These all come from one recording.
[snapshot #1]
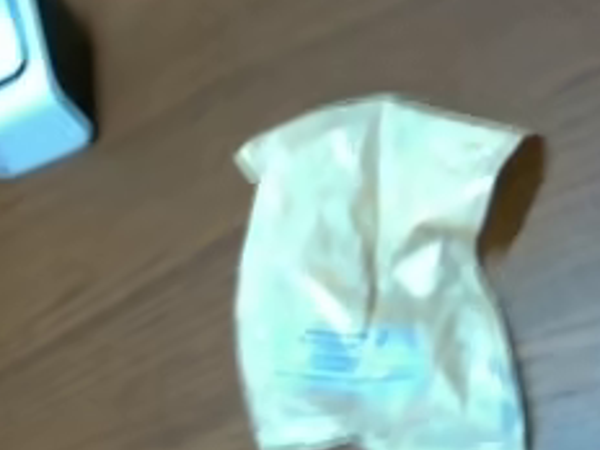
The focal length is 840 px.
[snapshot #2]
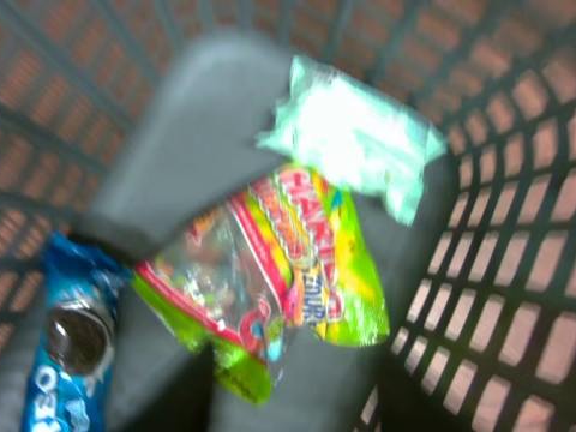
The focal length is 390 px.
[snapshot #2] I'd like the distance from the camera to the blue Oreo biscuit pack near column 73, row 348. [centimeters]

23.0

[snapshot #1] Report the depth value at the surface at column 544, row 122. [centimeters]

44.2

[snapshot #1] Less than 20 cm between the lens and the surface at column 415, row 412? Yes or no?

No.

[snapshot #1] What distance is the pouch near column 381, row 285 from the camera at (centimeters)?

40.5

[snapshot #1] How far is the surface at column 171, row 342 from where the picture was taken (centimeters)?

48.4

